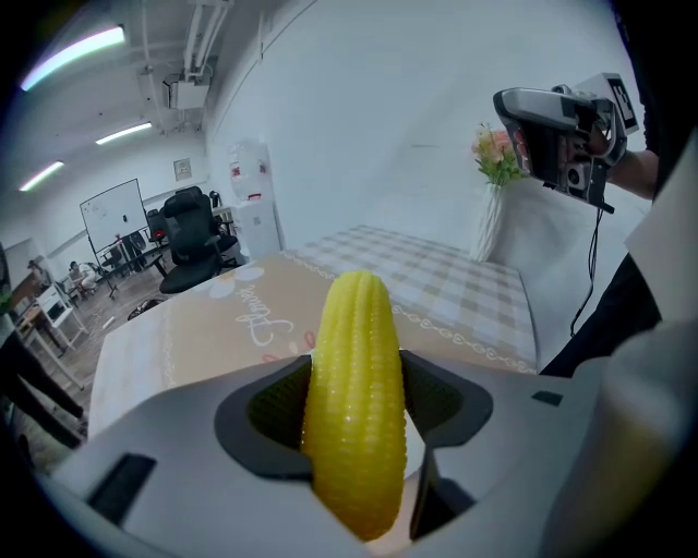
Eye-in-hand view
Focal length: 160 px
- I want to know how far the spot at pixel (490, 270) is from the camera.
- 15.2 inches.
- I want to know how far the spot at pixel (372, 314) is from the corn cob seen at (354, 404).
- 1.9 inches.
- Does the spot at pixel (328, 145) sit beyond the 50 inches mark from the camera? Yes or no?
- No.
- How far is the spot at pixel (257, 235) beyond the corn cob seen at (354, 404) as seen from the camera?
- 38.5 inches.
- Estimate the distance between the camera and the spot at pixel (450, 306).
- 10.7 inches.
- Can you measure the spot at pixel (257, 235) to the spot at pixel (249, 244)?
- 3.6 inches.
